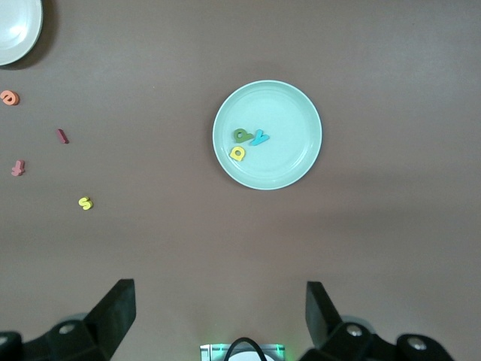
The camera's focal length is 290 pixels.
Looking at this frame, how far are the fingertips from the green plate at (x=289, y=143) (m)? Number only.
0.424

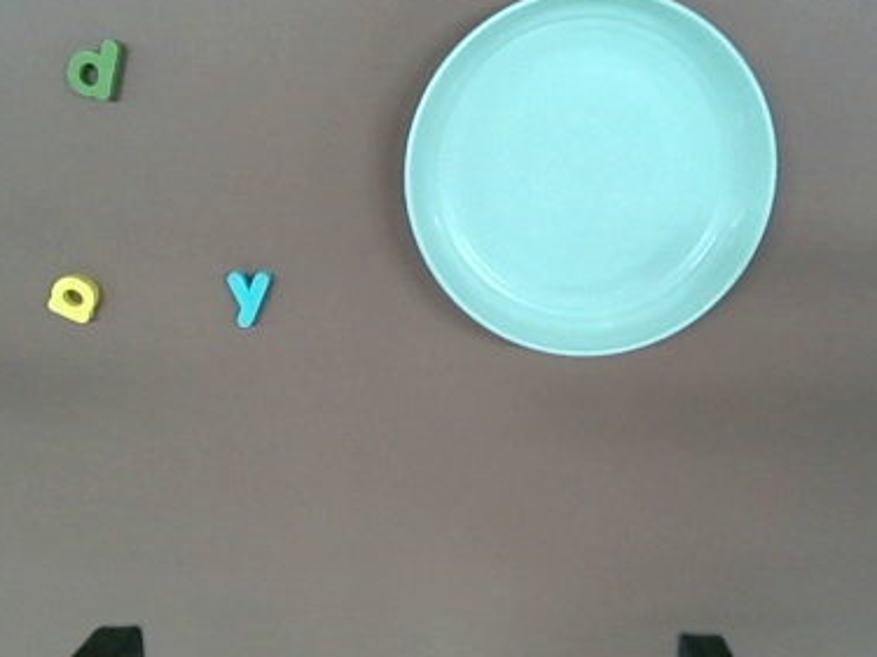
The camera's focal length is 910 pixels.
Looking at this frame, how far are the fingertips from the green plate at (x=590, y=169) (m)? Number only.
0.377

